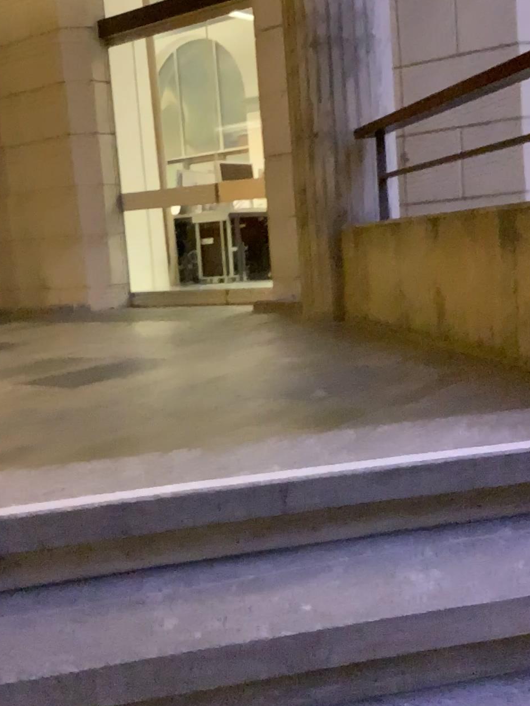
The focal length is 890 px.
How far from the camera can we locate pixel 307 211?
458cm

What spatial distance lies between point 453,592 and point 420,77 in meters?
4.00

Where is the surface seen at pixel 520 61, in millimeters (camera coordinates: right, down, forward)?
(744, -849, 2593)

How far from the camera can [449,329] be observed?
323 cm

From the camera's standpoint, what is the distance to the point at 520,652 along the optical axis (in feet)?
5.13

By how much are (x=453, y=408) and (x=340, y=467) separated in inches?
22.5

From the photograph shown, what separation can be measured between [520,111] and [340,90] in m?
1.09

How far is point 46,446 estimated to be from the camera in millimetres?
2110

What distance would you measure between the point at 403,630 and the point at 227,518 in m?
0.42

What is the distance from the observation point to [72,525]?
5.41 feet

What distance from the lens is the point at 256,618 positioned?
1463mm

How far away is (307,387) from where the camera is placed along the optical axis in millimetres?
2679

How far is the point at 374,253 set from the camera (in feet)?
13.0

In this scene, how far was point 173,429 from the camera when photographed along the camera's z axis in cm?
220

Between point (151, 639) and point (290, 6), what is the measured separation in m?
3.79

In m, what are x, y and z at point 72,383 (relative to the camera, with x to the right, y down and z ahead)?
(-0.66, 0.11, 3.06)

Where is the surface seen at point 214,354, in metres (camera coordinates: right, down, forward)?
(-0.20, 0.01, 3.54)

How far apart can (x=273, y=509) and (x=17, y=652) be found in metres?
0.55
